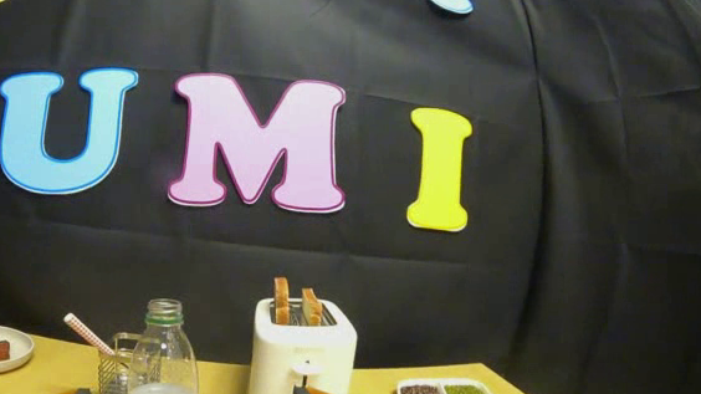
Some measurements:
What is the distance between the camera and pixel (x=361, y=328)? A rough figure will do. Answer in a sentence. The z-distance from the camera to pixel (x=361, y=328) is 80 cm.
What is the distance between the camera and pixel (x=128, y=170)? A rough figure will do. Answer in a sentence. The z-distance from the camera to pixel (x=128, y=170) is 70 cm.
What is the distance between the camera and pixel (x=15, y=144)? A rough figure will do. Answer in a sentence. The z-distance from the camera to pixel (x=15, y=144) is 63 cm.
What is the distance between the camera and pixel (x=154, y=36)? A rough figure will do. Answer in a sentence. The z-distance from the camera to pixel (x=154, y=36) is 74 cm.
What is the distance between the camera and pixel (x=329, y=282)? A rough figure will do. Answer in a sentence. The z-distance from the camera to pixel (x=329, y=282) is 79 cm.
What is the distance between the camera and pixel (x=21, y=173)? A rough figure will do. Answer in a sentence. The z-distance from the camera to pixel (x=21, y=173) is 63 cm.
